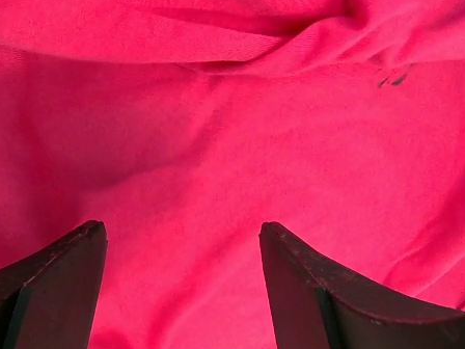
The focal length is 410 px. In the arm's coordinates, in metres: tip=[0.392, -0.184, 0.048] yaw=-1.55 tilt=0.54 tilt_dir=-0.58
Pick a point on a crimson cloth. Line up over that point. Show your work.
Crimson cloth: at (185, 87)
Spot straight below the gripper: (165, 197)
Gap right in the picture: about 0.009 m
Gap up in the picture: about 0.046 m
Picture right, in the arm's axes = (cos(yaw), sin(yaw)) = (cos(-1.55), sin(-1.55)) = (0.021, -1.000)
Picture up, in the arm's axes = (-sin(yaw), cos(yaw)) = (1.000, 0.021)
Move = gap right * picture right + gap up * picture up = 0.009 * (0.021, -1.000) + 0.046 * (1.000, 0.021) = (0.046, -0.008) m
New position = tip + move = (0.392, -0.184) + (0.046, -0.008) = (0.438, -0.192) m
Length of the move = sqrt(0.046^2 + (-0.008)^2) = 0.047 m
Lined up already (within 0.02 m)? 0.047 >= 0.02, so no
